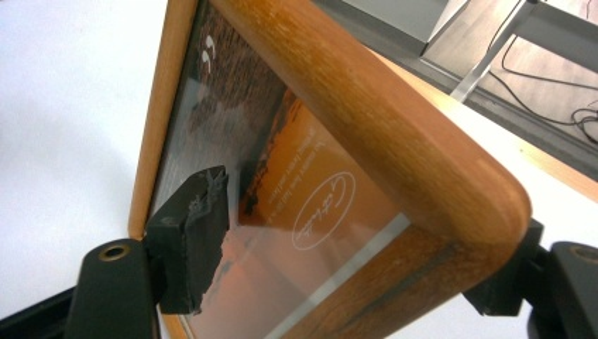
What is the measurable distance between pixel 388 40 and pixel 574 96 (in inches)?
42.63

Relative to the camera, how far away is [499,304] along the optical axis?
74mm

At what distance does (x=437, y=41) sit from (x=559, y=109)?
2.363 feet

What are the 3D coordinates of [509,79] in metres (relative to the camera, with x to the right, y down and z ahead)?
(1.164, -0.496, 1.666)

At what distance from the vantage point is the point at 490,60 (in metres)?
1.473

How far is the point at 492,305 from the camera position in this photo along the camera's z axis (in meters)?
0.073

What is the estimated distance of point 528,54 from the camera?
185.3 cm

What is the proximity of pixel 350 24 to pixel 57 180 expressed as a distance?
5.660 feet

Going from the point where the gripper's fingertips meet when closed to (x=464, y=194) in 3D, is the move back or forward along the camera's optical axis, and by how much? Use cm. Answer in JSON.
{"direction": "back", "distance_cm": 6.3}

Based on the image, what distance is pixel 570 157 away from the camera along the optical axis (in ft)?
4.645

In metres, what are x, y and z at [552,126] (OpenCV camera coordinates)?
(1.274, -0.219, 1.520)

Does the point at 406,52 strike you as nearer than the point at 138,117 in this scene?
No

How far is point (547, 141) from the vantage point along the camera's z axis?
145.0cm

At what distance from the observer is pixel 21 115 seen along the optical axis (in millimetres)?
237

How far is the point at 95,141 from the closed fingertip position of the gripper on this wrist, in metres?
0.208

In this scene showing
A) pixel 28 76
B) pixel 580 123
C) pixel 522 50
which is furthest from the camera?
pixel 522 50

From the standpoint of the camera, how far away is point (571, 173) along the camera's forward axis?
319mm

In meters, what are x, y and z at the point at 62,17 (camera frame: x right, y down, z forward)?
(-0.236, -0.153, 0.305)

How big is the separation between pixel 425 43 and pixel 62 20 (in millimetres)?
1650

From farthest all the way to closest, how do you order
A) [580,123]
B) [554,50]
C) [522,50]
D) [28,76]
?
1. [522,50]
2. [580,123]
3. [554,50]
4. [28,76]

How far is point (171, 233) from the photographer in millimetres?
69

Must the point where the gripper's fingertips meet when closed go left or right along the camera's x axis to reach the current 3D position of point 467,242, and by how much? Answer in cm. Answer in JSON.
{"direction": "right", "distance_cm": 1.9}

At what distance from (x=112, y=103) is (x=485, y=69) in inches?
68.54

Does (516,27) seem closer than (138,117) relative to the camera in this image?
No

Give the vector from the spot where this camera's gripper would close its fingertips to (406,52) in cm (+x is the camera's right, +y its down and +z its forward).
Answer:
(57.0, -63.0, 150.5)

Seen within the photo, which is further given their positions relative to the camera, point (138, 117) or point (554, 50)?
point (554, 50)

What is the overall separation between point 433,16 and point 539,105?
2.392ft
